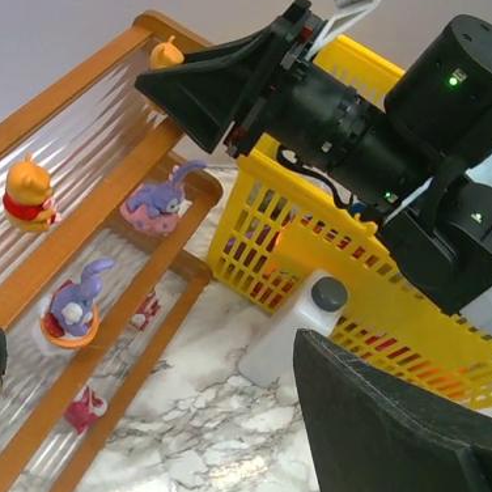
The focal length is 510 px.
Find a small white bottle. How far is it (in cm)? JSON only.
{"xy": [316, 308], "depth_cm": 52.1}
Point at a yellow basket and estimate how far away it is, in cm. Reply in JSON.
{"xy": [280, 232], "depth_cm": 56.9}
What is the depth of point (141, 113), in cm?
42.3
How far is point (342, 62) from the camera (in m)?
0.69
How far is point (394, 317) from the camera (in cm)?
57.3
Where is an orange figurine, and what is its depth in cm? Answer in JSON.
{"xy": [28, 199], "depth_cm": 30.1}
